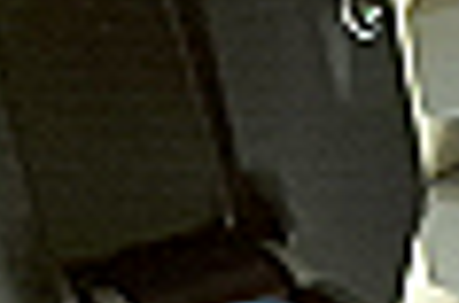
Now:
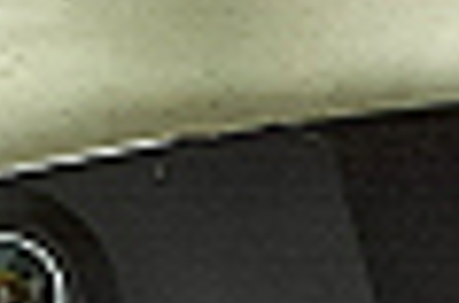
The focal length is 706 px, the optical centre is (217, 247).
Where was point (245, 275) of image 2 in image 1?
out of view
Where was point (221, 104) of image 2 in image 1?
out of view
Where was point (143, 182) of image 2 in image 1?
out of view
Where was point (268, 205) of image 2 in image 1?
out of view
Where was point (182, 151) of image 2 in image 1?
out of view
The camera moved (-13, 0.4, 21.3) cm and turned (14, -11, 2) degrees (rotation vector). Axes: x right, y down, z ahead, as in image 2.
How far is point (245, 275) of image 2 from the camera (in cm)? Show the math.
In image 1: out of view, so can't triangulate
Estimated depth ≈ 31.7 cm
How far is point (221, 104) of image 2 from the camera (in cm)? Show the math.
In image 1: out of view, so can't triangulate
Estimated depth ≈ 64.3 cm
